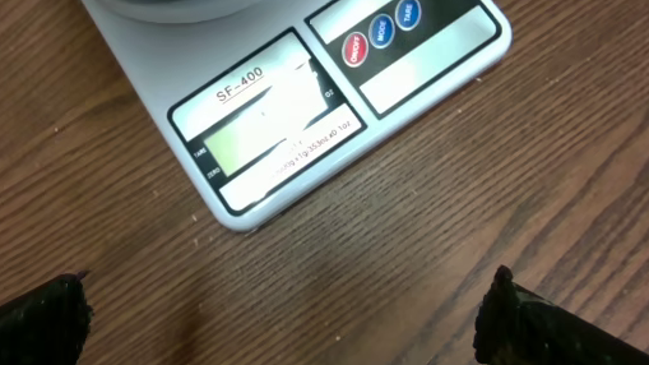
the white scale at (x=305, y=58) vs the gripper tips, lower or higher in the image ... Higher.
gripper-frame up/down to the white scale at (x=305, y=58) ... Up 3cm.
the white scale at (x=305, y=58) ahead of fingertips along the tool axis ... 11cm.
